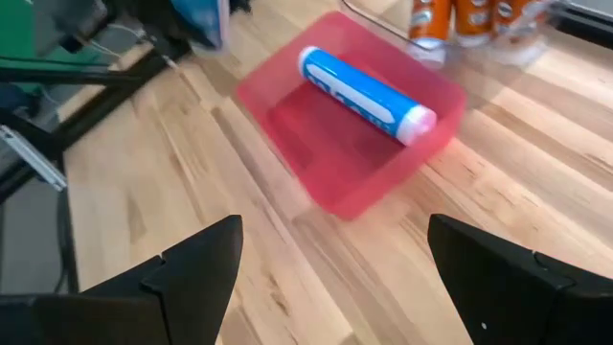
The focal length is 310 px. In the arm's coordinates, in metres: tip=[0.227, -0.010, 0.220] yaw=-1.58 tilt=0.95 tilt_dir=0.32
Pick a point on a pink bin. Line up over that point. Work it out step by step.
Pink bin: pixel (288, 115)
Going straight down, the gripper lands at: (427, 304)
Error right in the picture ~ -0.153 m
Error up in the picture ~ 0.275 m
Picture right, in the arm's axes = (cos(yaw), sin(yaw)) = (cos(-1.58), sin(-1.58)) = (-0.009, -1.000)
Picture up, in the arm's axes = (-sin(yaw), cos(yaw)) = (1.000, -0.009)
Move = error right * picture right + error up * picture up = -0.153 * (-0.009, -1.000) + 0.275 * (1.000, -0.009) = (0.276, 0.151) m
Target = tip + move = (0.227, -0.010) + (0.276, 0.151) = (0.503, 0.141) m
Distance to move = sqrt(0.276**2 + 0.151**2) = 0.315 m
Lined up before the move (within 0.02 m)? 0.315 >= 0.02, so no
